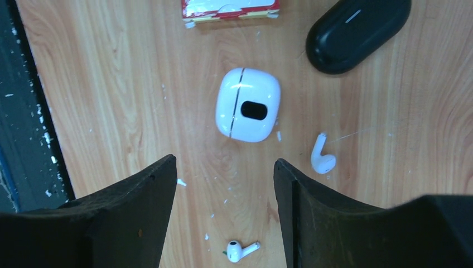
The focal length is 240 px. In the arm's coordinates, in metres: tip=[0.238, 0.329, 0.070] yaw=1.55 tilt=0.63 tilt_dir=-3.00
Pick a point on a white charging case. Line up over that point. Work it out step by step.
White charging case: at (249, 100)
Spot straight below the gripper: (235, 137)
Error right in the picture ≈ 0.012 m
Error up in the picture ≈ 0.034 m
Picture right, in the arm's axes = (cos(yaw), sin(yaw)) = (cos(1.55), sin(1.55)) = (0.021, 1.000)
Picture up, in the arm's axes = (-sin(yaw), cos(yaw)) = (-1.000, 0.021)
Move = error right * picture right + error up * picture up = 0.012 * (0.021, 1.000) + 0.034 * (-1.000, 0.021) = (-0.034, 0.013) m
New position = tip + move = (0.238, 0.329) + (-0.034, 0.013) = (0.204, 0.342) m
Length of the move = sqrt((-0.034)^2 + 0.013^2) = 0.036 m
Lined up before moving (within 0.02 m)? 0.036 >= 0.02, so no
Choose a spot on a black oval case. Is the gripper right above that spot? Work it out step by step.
Black oval case: at (360, 23)
Spot straight below the gripper: (235, 137)
Error right in the picture ≈ 0.080 m
Error up in the picture ≈ 0.082 m
Picture right, in the arm's axes = (cos(yaw), sin(yaw)) = (cos(1.55), sin(1.55)) = (0.021, 1.000)
Picture up, in the arm's axes = (-sin(yaw), cos(yaw)) = (-1.000, 0.021)
Move = error right * picture right + error up * picture up = 0.080 * (0.021, 1.000) + 0.082 * (-1.000, 0.021) = (-0.080, 0.082) m
New position = tip + move = (0.238, 0.329) + (-0.080, 0.082) = (0.158, 0.411) m
Length of the move = sqrt((-0.080)^2 + 0.082^2) = 0.115 m
Lined up (within 0.02 m)? 0.115 >= 0.02, so no
